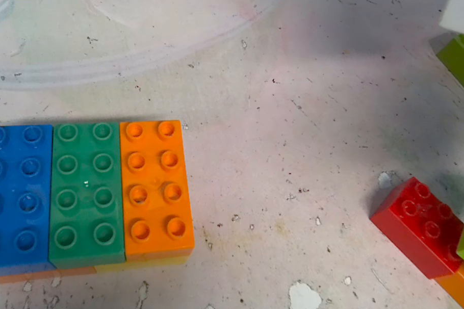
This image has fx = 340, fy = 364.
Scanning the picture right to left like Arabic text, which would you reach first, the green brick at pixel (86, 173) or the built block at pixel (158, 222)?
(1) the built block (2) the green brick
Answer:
1
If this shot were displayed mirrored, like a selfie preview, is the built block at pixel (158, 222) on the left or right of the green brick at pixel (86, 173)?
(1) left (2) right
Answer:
1
